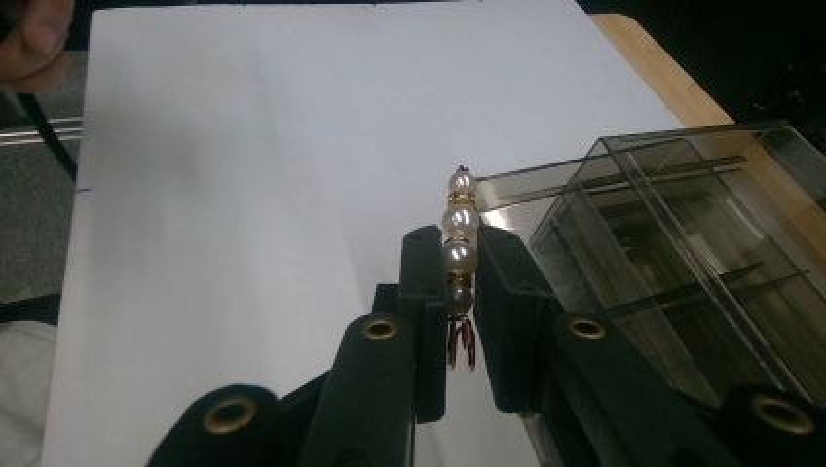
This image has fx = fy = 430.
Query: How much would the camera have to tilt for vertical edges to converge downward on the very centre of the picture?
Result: 34°
